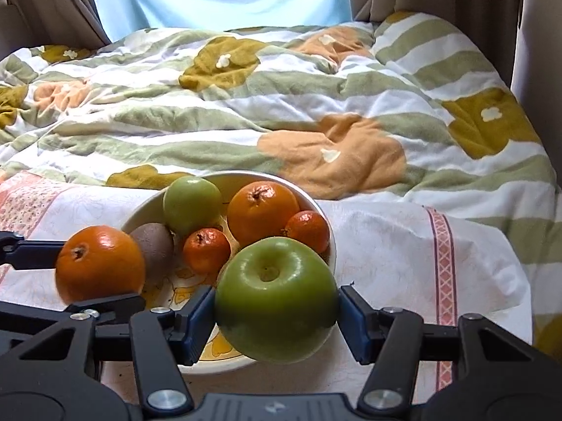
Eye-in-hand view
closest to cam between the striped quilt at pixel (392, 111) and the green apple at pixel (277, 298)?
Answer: green apple
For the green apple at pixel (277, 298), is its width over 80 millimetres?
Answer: nope
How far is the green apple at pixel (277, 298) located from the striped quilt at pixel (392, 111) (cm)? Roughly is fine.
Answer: 67
